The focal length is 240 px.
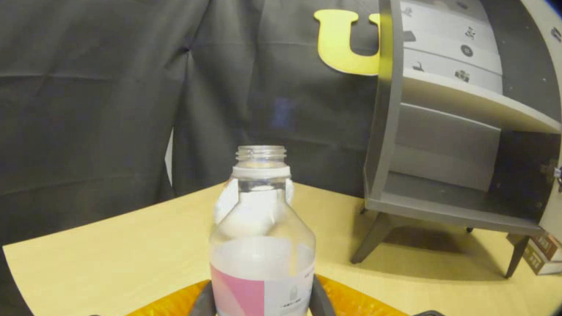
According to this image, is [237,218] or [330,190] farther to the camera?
[330,190]

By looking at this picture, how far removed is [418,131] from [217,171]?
0.731 metres

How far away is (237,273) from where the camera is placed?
0.316 ft

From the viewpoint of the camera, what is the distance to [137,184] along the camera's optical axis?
0.750 meters

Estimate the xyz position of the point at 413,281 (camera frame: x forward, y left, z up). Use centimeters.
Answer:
(29.8, -23.0, -23.3)

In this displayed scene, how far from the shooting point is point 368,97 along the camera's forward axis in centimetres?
68.8

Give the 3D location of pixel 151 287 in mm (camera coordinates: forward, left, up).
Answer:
(225, 164, -191)

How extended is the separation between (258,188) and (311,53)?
2.511 ft

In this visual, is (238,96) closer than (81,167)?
No

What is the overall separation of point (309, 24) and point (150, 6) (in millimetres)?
610

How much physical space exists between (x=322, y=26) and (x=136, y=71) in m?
0.686

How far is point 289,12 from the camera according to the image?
2.492 ft

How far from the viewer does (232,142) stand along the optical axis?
876 mm

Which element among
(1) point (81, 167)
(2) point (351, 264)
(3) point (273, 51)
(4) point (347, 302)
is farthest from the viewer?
(3) point (273, 51)

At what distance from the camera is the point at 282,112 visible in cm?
78.8

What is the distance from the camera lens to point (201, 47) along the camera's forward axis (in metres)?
0.838

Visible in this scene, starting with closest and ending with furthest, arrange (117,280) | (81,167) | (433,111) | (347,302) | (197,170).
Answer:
(347,302) < (117,280) < (433,111) < (81,167) < (197,170)

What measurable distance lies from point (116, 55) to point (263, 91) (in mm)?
545

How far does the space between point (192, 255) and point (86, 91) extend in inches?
25.59

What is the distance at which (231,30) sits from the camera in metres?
0.806

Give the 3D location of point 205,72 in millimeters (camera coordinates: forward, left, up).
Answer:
(849, 294, 390)

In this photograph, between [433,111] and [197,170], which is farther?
[197,170]

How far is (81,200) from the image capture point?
553 mm
